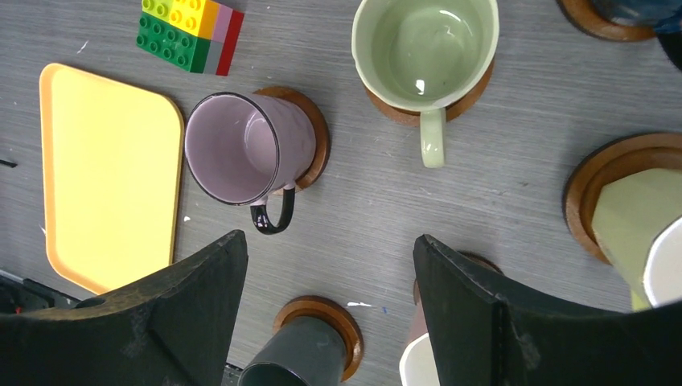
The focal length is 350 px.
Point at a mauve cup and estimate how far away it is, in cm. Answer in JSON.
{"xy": [249, 137], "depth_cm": 35.4}
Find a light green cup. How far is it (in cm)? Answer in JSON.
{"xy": [425, 40], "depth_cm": 28.4}
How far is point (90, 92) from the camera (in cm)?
42.8
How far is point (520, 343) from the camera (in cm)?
6.4
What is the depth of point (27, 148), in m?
0.493
